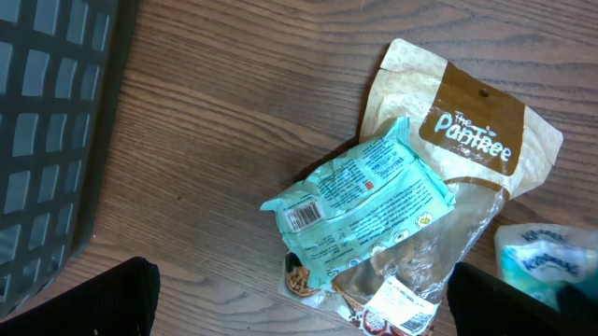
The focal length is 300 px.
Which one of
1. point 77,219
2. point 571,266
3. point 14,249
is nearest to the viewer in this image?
point 14,249

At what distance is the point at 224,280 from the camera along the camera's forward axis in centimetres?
28.6

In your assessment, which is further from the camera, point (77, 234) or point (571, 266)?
point (77, 234)

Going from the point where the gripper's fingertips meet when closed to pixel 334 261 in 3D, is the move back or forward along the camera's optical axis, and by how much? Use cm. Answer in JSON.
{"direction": "forward", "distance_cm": 12.7}

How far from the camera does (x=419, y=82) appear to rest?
0.706 ft

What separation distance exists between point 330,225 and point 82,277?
26.5 centimetres

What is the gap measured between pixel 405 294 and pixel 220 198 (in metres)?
0.171

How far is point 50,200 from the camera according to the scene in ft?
0.705

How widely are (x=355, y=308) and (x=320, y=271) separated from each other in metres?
0.044

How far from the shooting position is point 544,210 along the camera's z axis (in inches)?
9.65

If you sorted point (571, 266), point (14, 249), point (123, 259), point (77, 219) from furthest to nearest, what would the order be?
point (123, 259) > point (77, 219) > point (571, 266) > point (14, 249)

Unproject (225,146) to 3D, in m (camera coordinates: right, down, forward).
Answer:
(-0.065, -0.020, 0.267)

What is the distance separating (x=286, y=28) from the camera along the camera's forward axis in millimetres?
247

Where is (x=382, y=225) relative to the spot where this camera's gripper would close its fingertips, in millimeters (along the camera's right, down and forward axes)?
(59, 6, 118)

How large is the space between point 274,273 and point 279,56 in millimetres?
191

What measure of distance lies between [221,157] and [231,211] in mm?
50

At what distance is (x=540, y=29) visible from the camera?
22.7 centimetres

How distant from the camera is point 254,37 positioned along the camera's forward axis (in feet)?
0.823

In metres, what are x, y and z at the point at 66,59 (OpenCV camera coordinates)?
(-0.147, -0.069, 0.189)

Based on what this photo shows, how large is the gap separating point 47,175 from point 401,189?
24.0 cm

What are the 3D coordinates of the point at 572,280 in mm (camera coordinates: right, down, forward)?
(199, 82, 220)

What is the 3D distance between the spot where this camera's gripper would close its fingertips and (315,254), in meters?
0.135

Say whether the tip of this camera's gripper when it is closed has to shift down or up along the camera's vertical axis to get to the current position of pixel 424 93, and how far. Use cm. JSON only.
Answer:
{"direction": "up", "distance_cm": 8.7}

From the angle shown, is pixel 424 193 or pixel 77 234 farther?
pixel 77 234

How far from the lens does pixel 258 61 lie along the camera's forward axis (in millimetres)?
253

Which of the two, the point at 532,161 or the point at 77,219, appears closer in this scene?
the point at 532,161

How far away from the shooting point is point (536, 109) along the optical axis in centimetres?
23.5
